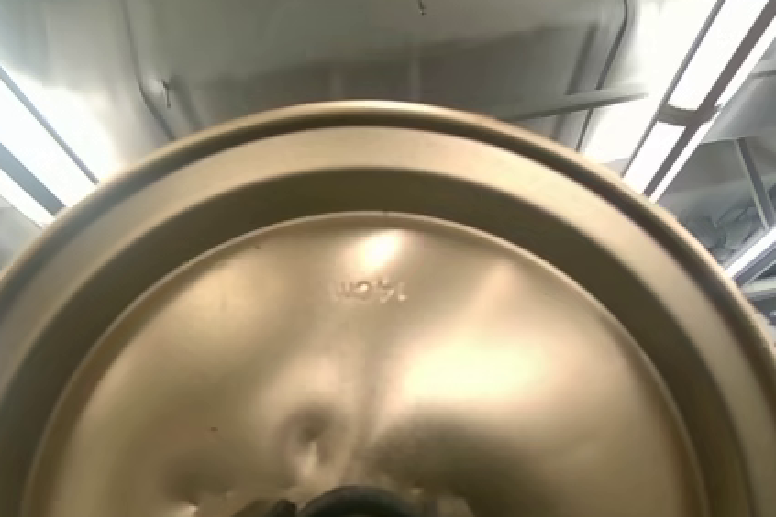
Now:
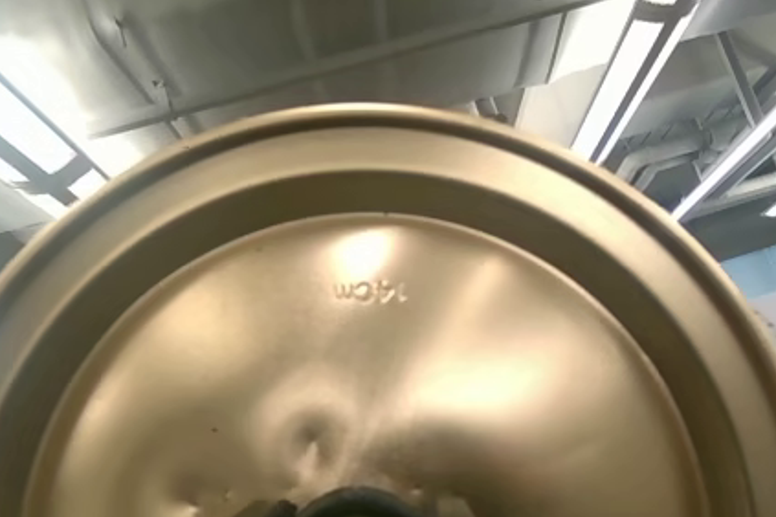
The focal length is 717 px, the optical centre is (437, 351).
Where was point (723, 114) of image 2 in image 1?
[738, 215]
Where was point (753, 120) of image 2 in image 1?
[767, 222]
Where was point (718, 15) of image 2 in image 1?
[738, 123]
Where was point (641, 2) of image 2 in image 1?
[665, 105]
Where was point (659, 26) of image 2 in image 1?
[681, 129]
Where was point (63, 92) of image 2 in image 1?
[103, 143]
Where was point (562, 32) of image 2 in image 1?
[587, 126]
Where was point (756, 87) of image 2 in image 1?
[771, 191]
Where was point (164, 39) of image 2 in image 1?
[205, 102]
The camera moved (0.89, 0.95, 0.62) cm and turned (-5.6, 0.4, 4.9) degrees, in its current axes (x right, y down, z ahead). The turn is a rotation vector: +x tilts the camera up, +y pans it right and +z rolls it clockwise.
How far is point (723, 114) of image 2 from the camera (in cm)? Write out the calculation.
Same point in image 1: (738, 215)
Lens distortion: small
Corrected for the turn = (738, 215) rotated by (5.6, -0.4, -4.9) degrees = (724, 115)
Disparity in x = 724 - 723 = 1 px, too small to triangulate
Depth by eye ≈ 403.2 cm
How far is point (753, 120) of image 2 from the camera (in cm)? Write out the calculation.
Same point in image 1: (767, 222)
Lens distortion: small
Corrected for the turn = (767, 222) rotated by (5.6, -0.4, -4.9) degrees = (754, 120)
Disparity in x = 754 - 753 = 1 px, too small to triangulate
Depth by eye ≈ 353.8 cm
